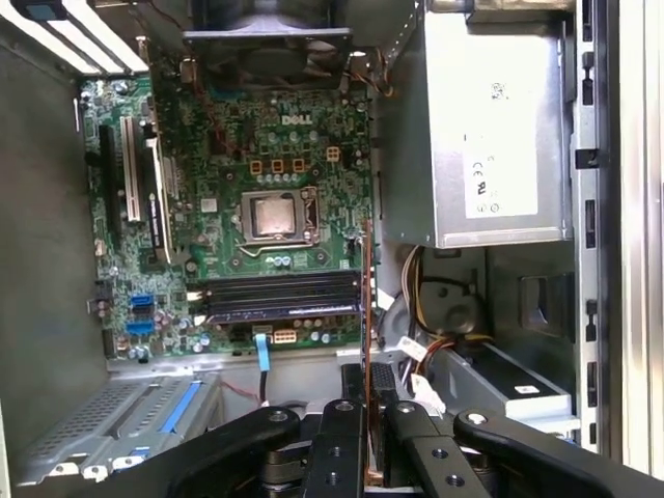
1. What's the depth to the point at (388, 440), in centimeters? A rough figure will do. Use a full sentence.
The point at (388, 440) is at a depth of 11 cm.
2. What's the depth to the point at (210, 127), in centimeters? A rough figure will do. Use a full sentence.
The point at (210, 127) is at a depth of 36 cm.
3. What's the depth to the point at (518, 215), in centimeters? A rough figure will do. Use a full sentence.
The point at (518, 215) is at a depth of 23 cm.
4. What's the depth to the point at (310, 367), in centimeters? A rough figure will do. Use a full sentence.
The point at (310, 367) is at a depth of 39 cm.
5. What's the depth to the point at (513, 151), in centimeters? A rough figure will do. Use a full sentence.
The point at (513, 151) is at a depth of 23 cm.
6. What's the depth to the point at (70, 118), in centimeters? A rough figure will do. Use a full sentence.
The point at (70, 118) is at a depth of 34 cm.
